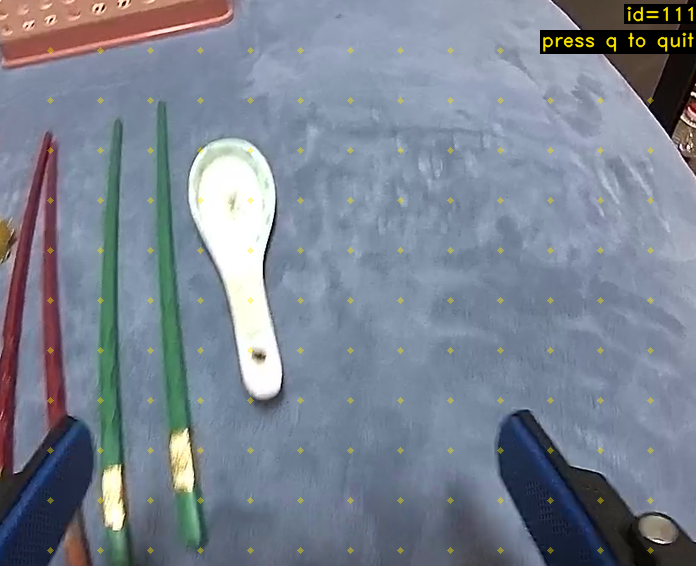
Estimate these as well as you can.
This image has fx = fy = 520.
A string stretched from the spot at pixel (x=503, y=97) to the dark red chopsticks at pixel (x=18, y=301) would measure 28.8 centimetres.
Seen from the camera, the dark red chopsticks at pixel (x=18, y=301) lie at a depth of 19.8 centimetres.
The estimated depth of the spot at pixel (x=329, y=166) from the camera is 25.5 centimetres.
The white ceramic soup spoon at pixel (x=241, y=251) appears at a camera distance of 21.0 centimetres.
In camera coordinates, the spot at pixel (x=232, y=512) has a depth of 15.9 centimetres.
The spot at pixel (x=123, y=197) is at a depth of 24.0 centimetres.
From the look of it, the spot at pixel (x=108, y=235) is 22.1 centimetres from the camera.
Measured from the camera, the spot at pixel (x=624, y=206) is 25.0 centimetres away.
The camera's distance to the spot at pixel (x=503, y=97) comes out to 30.0 centimetres.
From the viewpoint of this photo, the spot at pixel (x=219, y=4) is 33.5 centimetres away.
